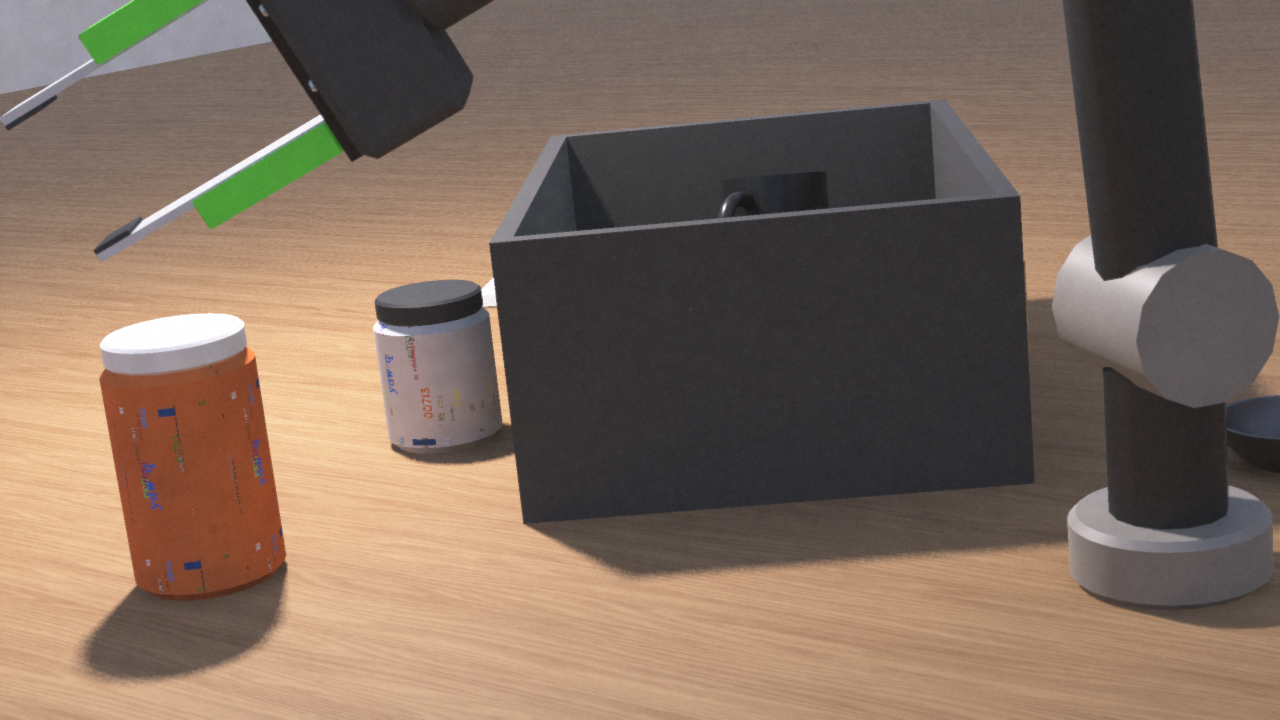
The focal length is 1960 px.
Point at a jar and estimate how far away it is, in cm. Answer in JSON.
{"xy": [191, 456], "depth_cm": 106.3}
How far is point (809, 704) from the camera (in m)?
0.884
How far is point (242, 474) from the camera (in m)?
1.080
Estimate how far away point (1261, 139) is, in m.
2.126
